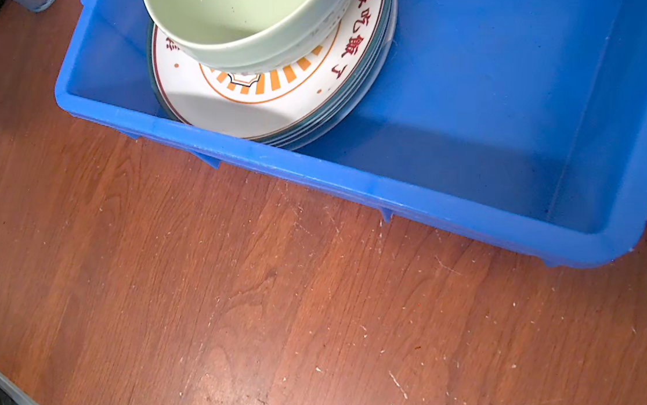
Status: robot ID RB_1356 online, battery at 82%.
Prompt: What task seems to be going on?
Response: Dishes seem to be being stacked in or taken out of a blue bin.

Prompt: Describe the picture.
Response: A blue plastic bin on a wood-grain surface holds a pale green bowl on top of a stack of plates with an orange sunburst design and red Chinese characters.

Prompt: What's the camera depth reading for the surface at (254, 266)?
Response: 32.0 centimeters or so.

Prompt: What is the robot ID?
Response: RB_1356

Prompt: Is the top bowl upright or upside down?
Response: Upright

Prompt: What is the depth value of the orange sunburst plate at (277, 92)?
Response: Around 30.7 centimeters.

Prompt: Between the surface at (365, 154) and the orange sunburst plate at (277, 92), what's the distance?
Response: 8.1 centimeters or so.

